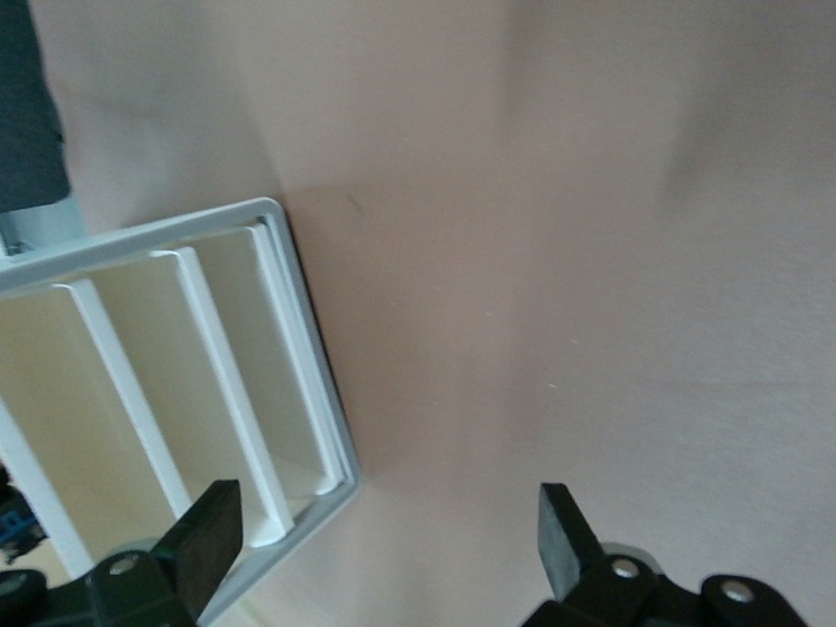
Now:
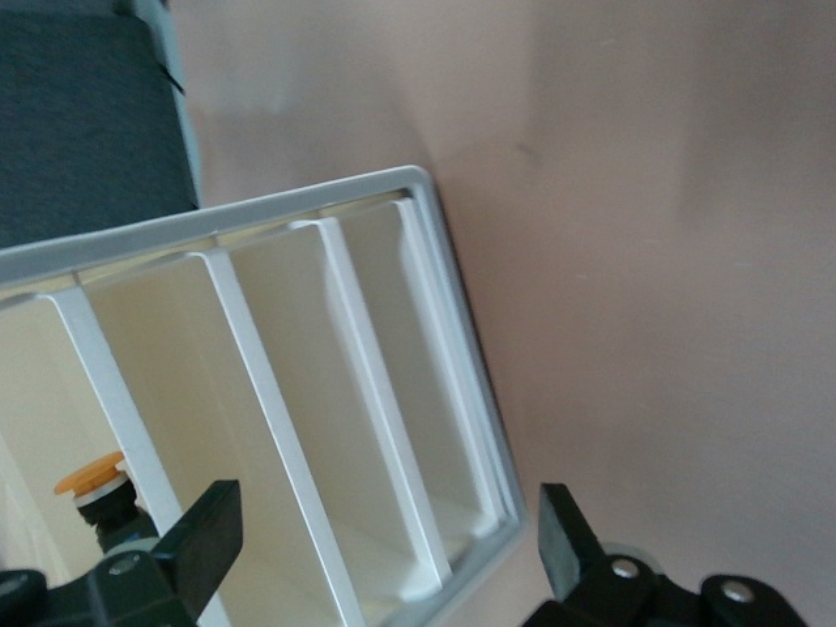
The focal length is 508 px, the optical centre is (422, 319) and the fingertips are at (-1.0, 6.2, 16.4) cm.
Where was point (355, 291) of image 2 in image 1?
[211, 308]
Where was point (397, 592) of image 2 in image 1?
[250, 542]
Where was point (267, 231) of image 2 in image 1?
[129, 261]
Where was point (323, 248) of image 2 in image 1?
[181, 274]
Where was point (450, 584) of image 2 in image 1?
[292, 532]
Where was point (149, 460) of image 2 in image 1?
[26, 458]
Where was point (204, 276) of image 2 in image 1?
[70, 304]
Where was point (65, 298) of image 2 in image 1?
out of view
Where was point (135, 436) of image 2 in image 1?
[12, 440]
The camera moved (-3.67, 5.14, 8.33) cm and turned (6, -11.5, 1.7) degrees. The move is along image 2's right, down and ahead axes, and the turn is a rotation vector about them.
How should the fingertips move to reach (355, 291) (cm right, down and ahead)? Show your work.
Same point in image 1: (211, 308)
Lens distortion: small
Corrected for the turn = (211, 308) rotated by (-6, 11.5, -1.7) degrees = (323, 365)
Parallax in y = 365 - 291 = 74 px
Pixels from centre = 365 - 319 = 46 px
Depth = (focal length * move down - pixels from centre * move ahead) / parallax = (508 * 5.14 - 46 * 8.33) / 74 = (2611.12 - 383.18) / 74 = 2227.94 / 74 = 30.1 cm
Right of the camera = (x - centre x) * depth / focal length = (355 - 422) * 30.1 / 508 = -4.0 cm
Down from the camera = (y - centre y) * depth / focal length = (291 - 319) * 30.1 / 508 = -1.7 cm
From the fingertips = (right, down, depth) - fingertips = (-4.0, -1.7, 30.1) - (-1.0, 6.2, 16.4) = (-3.0, -7.9, 13.7) cm
Would closing now pinch that exact spot? no
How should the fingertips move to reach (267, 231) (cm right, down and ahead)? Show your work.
Same point in image 1: (129, 261)
Lens distortion: small
Corrected for the turn = (129, 261) rotated by (-6, 11.5, -1.7) degrees = (253, 324)
Parallax in y = 324 - 231 = 93 px
Pixels from centre = 324 - 319 = 5 px
Depth = (focal length * move down - pixels from centre * move ahead) / parallax = (508 * 5.14 - 5 * 8.33) / 93 = (2611.12 - 41.65) / 93 = 2569.47 / 93 = 27.6 cm
Right of the camera = (x - centre x) * depth / focal length = (267 - 422) * 27.6 / 508 = -8.4 cm
Down from the camera = (y - centre y) * depth / focal length = (231 - 319) * 27.6 / 508 = -4.8 cm
From the fingertips = (right, down, depth) - fingertips = (-8.4, -4.8, 27.6) - (-1.0, 6.2, 16.4) = (-7.4, -11.0, 11.2) cm
Would closing now pinch that exact spot? no
